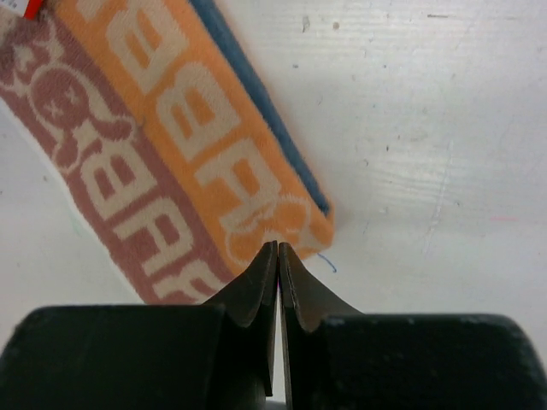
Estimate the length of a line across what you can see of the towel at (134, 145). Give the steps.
Physical span ≈ 12.6 cm
Endpoints: (67, 185), (255, 74)
Span in pixels = √((255 − 67)² + (185 − 74)²) = 218 px
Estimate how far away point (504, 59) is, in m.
0.161
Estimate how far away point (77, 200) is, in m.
0.197
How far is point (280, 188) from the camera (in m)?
0.171
